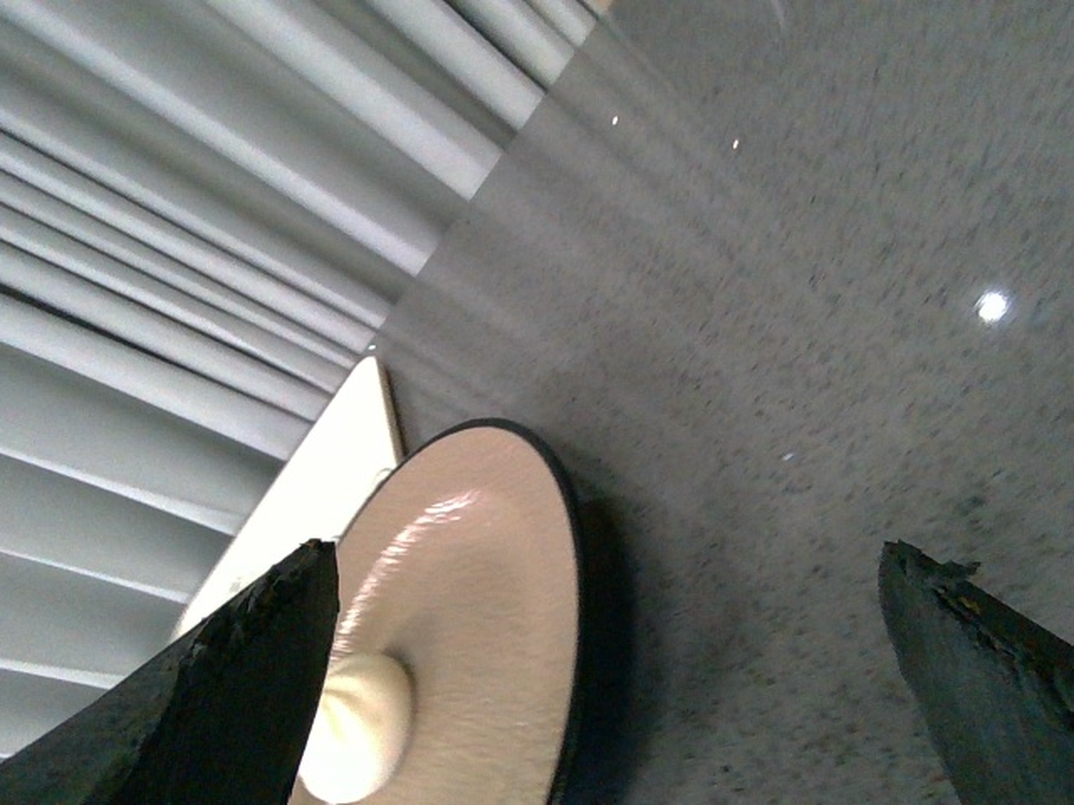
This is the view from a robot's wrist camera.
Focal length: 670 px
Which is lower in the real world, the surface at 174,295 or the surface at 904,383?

The surface at 904,383.

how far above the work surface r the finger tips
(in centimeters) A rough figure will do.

Approx. 12 centimeters.

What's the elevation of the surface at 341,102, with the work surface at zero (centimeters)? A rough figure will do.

Approx. 14 centimeters.

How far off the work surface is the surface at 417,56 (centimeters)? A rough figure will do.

Approx. 11 centimeters.

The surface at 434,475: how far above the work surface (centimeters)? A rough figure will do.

Approx. 5 centimeters.

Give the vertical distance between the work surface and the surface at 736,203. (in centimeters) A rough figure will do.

Approx. 0 centimeters.

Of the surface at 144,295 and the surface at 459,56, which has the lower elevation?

The surface at 459,56.

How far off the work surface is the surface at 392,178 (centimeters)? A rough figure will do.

Approx. 7 centimeters.

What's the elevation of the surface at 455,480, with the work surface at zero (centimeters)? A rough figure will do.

Approx. 4 centimeters.

